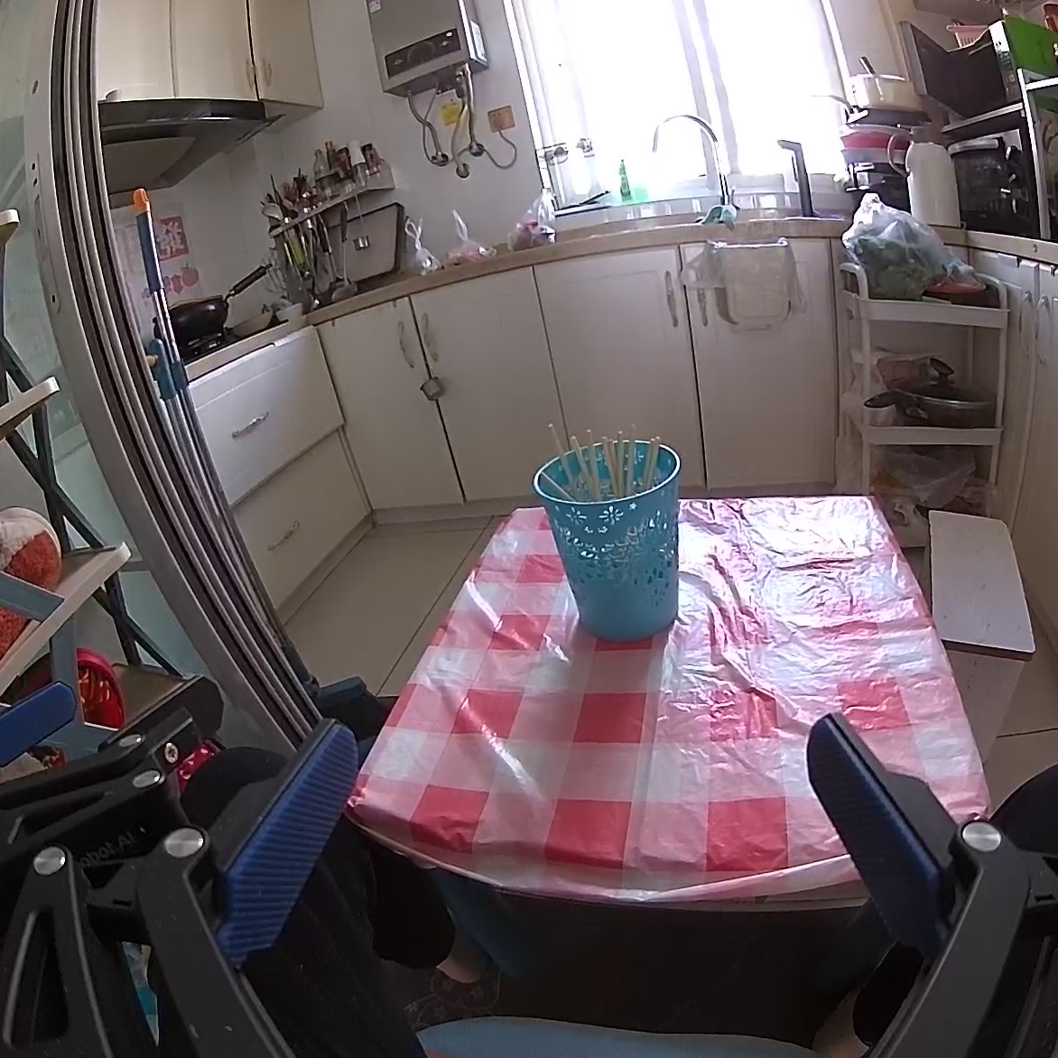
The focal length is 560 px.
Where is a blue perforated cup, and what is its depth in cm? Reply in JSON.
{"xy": [617, 543], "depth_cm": 46.1}
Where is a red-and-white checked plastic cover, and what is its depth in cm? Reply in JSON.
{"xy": [674, 715], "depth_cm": 44.3}
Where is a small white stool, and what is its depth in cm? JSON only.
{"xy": [981, 598], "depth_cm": 69.0}
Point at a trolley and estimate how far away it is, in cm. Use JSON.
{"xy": [926, 436], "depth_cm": 102.7}
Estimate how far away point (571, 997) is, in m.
0.59
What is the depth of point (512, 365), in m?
1.43
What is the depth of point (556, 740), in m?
0.44
